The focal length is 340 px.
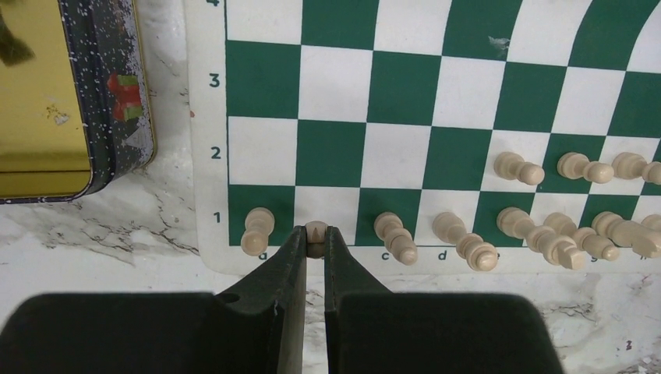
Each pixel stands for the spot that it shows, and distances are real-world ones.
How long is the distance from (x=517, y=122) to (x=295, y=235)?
14.7 cm

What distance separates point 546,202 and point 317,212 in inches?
5.66

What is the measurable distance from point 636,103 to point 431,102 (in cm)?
12.6

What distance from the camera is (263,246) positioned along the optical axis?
0.549 ft

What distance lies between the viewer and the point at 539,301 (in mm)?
236

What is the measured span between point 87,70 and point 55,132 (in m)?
0.07

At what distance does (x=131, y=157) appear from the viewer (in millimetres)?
151

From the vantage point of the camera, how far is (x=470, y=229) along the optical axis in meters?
0.21

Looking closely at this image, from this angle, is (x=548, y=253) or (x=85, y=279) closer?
(x=548, y=253)

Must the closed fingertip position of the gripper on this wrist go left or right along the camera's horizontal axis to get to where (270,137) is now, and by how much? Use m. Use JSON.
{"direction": "left", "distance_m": 0.027}

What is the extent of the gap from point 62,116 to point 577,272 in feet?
1.06

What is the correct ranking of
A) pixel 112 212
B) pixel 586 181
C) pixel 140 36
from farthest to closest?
pixel 586 181, pixel 112 212, pixel 140 36

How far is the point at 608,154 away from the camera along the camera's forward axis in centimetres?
20.5

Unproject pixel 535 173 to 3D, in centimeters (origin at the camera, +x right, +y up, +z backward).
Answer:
(10.5, 0.9, -17.4)

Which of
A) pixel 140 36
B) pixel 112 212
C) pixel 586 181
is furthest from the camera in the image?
pixel 586 181

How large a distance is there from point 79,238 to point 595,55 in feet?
1.01

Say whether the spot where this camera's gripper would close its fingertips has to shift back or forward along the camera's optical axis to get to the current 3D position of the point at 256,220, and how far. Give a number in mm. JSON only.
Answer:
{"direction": "forward", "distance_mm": 34}

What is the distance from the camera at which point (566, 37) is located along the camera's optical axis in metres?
0.18

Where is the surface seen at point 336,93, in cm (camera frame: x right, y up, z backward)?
(0.1, 5.1, -17.8)

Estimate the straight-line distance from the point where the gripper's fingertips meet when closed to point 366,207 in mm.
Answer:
57

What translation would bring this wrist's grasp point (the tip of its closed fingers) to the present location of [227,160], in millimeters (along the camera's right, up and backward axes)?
(-50, 35, -34)

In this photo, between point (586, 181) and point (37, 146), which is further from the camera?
point (586, 181)

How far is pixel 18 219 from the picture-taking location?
181mm

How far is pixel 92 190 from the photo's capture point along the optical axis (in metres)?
0.13

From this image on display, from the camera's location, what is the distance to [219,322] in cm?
3.6

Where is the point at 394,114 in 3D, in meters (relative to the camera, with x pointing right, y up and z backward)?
(0.033, 0.041, -0.184)

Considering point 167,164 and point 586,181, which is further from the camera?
point 586,181
